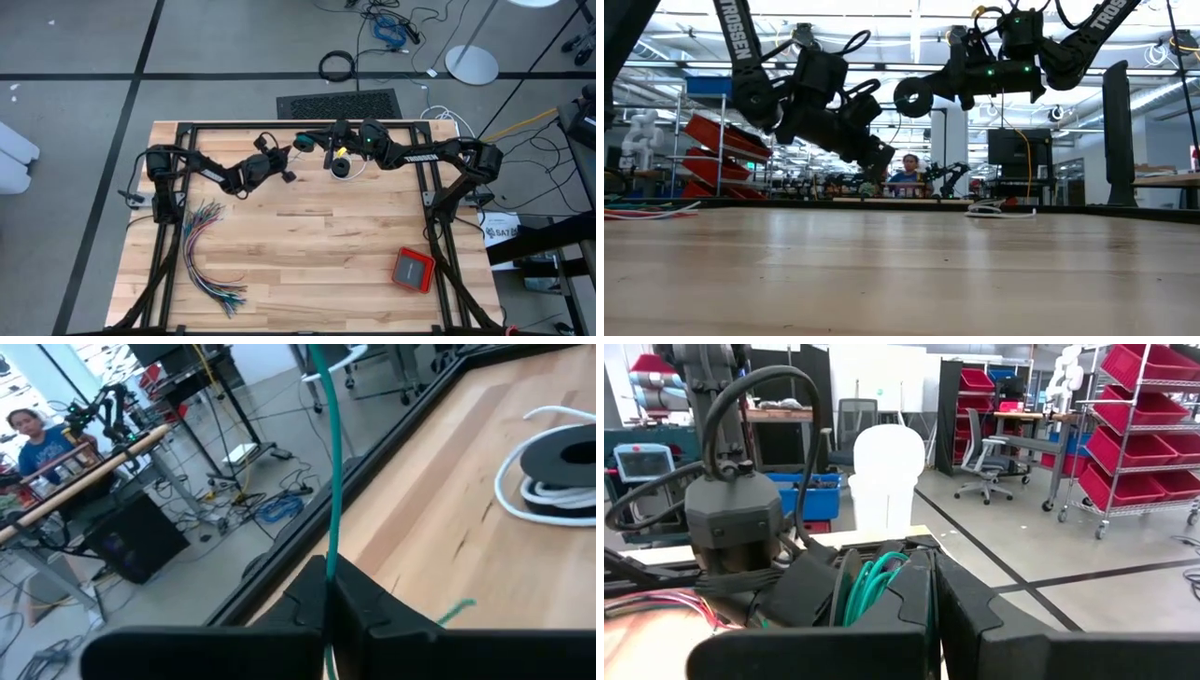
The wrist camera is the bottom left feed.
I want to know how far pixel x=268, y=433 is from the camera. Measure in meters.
about 3.548 meters

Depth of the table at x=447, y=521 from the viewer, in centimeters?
about 24.1 centimeters

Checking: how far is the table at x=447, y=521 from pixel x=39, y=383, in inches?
about 144.9 inches

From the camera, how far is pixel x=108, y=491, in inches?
about 81.8 inches

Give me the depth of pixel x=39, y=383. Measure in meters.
about 2.696 meters

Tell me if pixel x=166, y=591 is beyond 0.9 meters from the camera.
yes

